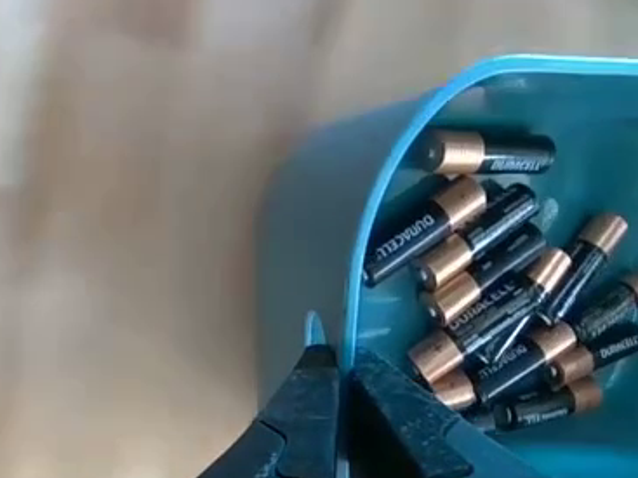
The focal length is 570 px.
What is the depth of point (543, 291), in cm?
20.9
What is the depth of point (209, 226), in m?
0.183
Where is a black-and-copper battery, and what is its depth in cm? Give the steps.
Pixel: (513, 205)
Opposite edges: (420, 282), (532, 191)
Apparent size = √((532 − 420)² + (282 − 191)²) = 144 px
Physical size ≈ 5.2 cm
Depth = focal length × physical size ÷ apparent size = 570 × 5.2 ÷ 144 = 20.6 cm
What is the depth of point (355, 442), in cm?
8.8
